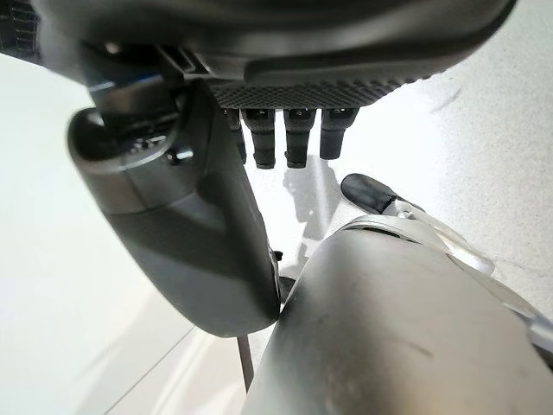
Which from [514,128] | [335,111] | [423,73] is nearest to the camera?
[423,73]

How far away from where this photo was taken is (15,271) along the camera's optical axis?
0.26 m

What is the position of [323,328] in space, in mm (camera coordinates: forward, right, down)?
(67, 12, 28)

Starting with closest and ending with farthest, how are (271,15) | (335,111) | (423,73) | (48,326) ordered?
(271,15)
(423,73)
(335,111)
(48,326)

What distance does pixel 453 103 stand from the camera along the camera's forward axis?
0.59m

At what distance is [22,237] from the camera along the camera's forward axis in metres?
0.28

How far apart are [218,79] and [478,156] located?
71.3 centimetres

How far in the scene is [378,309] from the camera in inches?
2.49

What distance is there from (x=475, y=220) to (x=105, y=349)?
739mm

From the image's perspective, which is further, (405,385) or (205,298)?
(205,298)

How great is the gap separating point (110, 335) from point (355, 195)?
53.8 centimetres

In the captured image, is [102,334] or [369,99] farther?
[102,334]

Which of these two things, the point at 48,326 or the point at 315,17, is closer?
the point at 315,17

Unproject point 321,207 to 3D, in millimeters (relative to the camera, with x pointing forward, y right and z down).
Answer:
(679, 120, -22)

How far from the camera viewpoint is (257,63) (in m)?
0.05

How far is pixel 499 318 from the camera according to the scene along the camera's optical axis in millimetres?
61

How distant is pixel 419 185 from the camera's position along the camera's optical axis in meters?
0.62

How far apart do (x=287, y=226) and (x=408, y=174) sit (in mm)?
321

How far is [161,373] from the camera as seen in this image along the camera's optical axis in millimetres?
419

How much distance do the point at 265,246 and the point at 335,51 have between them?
50 mm

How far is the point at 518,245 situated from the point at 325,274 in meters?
0.72

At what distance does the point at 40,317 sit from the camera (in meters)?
0.28

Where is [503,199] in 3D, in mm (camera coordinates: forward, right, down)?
(582, 505, -39)
